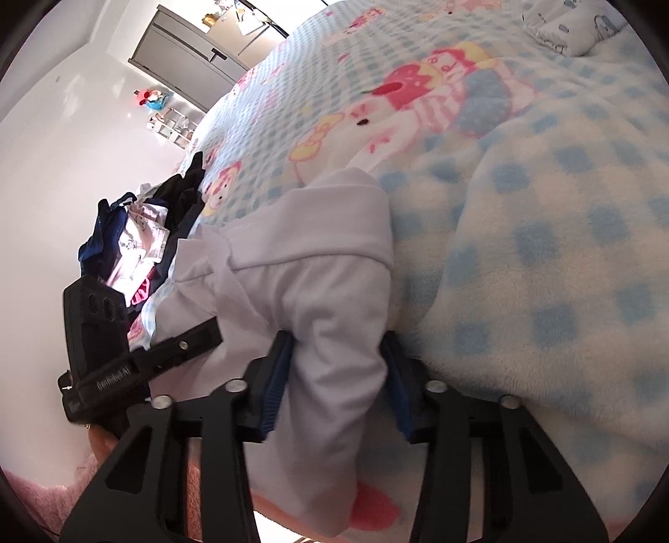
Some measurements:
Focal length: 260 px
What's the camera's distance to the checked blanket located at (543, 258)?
About 63 millimetres.

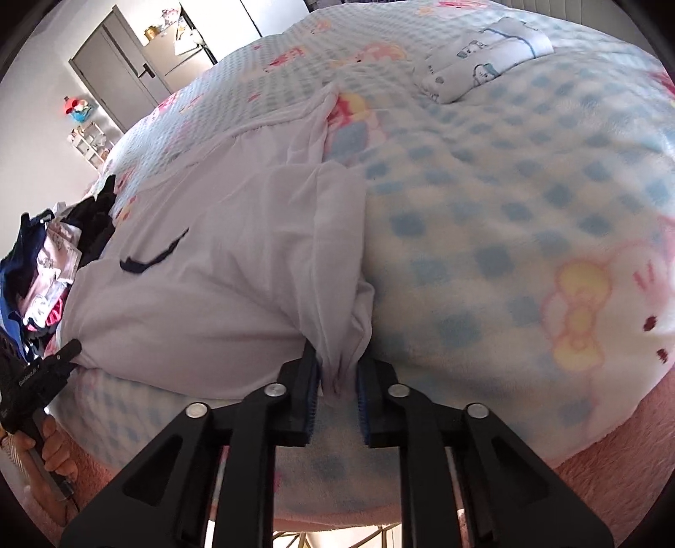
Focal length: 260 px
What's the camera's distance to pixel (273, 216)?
About 127 millimetres.

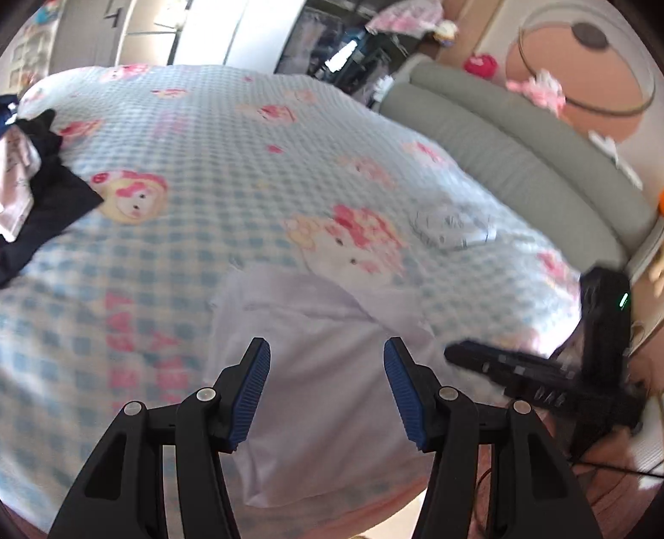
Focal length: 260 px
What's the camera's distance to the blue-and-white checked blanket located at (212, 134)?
About 463 millimetres.

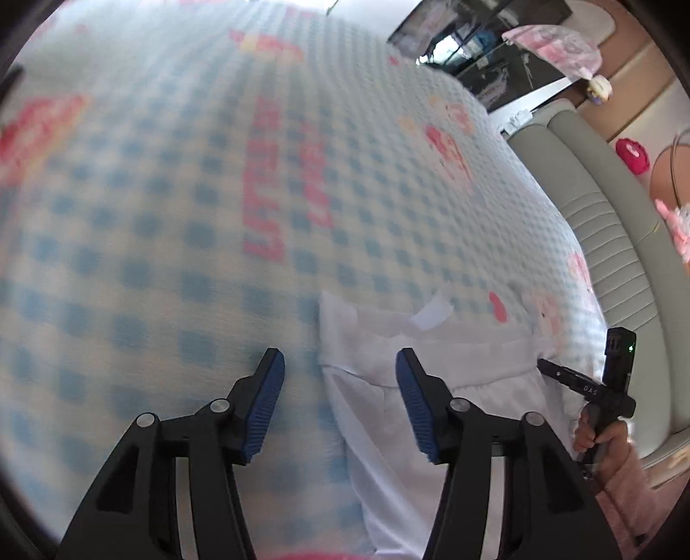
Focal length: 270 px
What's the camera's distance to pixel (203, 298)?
About 103 millimetres.

